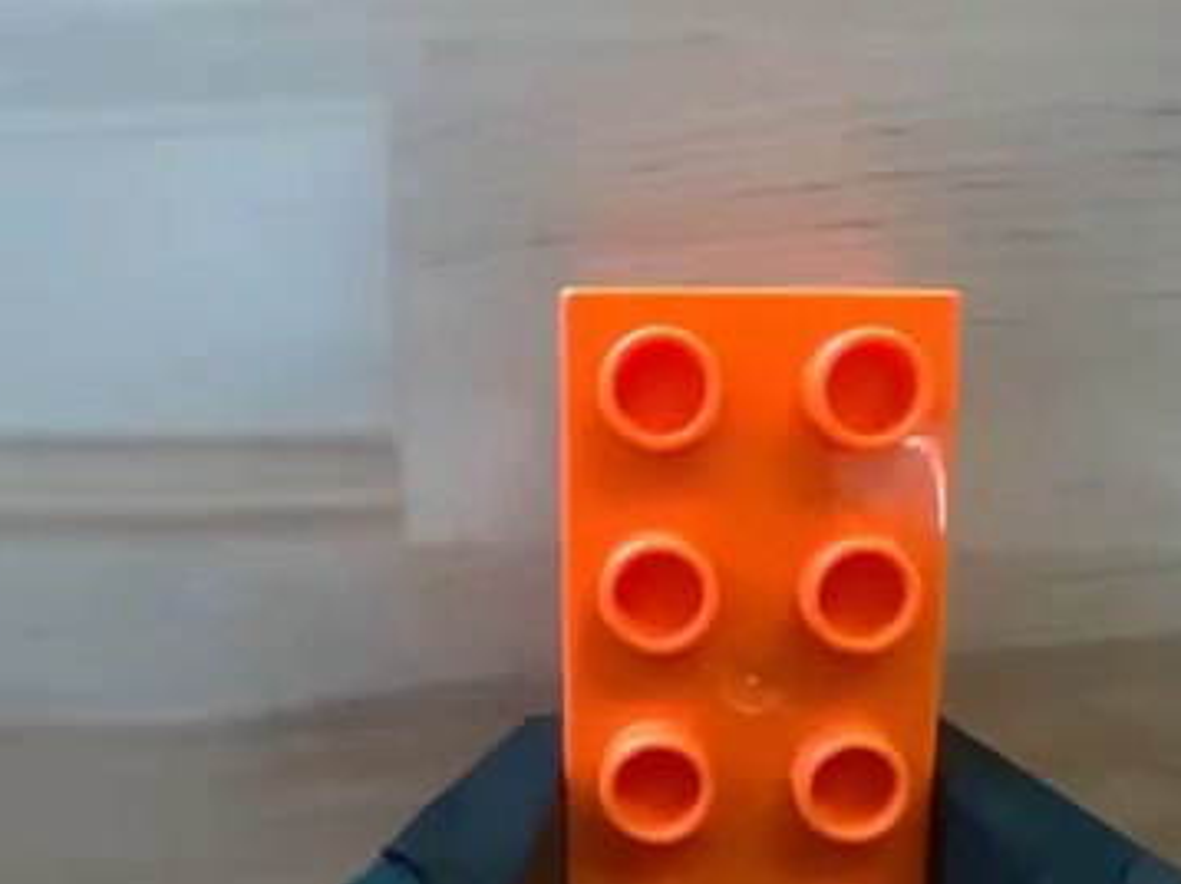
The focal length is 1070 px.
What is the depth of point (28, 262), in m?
0.101
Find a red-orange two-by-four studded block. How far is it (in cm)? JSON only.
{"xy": [757, 397], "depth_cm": 8.1}
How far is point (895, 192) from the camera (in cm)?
9.6
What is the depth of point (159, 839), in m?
0.112
